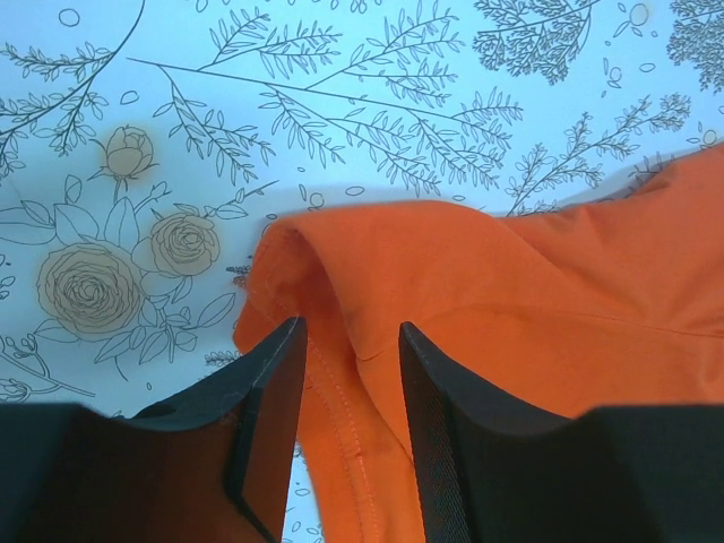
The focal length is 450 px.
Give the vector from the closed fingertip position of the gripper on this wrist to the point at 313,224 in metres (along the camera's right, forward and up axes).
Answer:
(-0.013, 0.015, 0.037)

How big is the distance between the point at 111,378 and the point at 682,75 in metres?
0.291

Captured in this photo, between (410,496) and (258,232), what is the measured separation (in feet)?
0.500

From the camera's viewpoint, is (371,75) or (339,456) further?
(339,456)

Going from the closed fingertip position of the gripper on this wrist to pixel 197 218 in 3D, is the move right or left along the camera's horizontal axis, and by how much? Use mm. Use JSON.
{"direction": "left", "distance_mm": 61}

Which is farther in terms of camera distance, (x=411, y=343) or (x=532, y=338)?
(x=532, y=338)

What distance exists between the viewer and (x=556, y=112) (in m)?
0.196

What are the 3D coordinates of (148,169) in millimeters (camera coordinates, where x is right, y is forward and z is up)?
(-78, 169, 41)

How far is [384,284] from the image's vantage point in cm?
17.6

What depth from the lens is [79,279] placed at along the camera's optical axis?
0.174 meters

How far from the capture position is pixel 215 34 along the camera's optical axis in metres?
0.162

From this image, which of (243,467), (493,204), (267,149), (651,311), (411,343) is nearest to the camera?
(243,467)

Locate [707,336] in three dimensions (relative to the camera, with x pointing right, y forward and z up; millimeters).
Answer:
(190, 234, -33)

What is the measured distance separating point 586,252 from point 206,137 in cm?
17.1

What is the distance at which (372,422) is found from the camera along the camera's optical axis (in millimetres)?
207

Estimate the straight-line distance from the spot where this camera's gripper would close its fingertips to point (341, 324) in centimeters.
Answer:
4.1

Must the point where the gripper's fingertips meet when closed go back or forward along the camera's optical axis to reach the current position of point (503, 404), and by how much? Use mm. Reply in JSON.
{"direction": "back", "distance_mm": 71}

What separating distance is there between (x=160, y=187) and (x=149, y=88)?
3.6 cm

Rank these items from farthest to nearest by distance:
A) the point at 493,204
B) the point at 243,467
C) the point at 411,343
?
1. the point at 493,204
2. the point at 411,343
3. the point at 243,467

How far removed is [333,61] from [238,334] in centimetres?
11.7

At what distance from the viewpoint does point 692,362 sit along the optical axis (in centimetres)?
23.7

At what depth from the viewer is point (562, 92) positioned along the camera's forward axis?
0.638 ft

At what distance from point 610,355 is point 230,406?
0.220 m

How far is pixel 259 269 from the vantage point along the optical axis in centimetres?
17.6

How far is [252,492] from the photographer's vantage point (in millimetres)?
77

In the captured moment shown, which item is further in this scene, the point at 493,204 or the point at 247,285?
the point at 493,204

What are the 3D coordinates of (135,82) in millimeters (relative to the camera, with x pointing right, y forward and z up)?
(-80, 160, 71)
